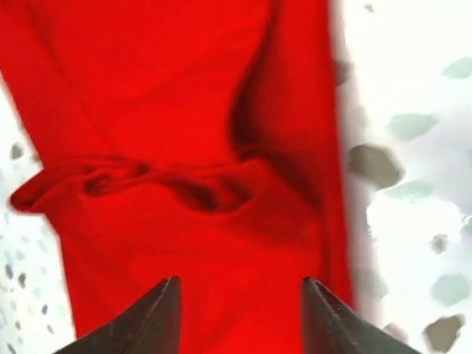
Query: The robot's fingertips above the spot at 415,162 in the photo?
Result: no
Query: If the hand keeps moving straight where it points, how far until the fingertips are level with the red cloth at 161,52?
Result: 4.7 in
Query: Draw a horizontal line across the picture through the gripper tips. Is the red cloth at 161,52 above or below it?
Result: above
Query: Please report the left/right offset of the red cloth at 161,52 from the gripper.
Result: 1.4 in left
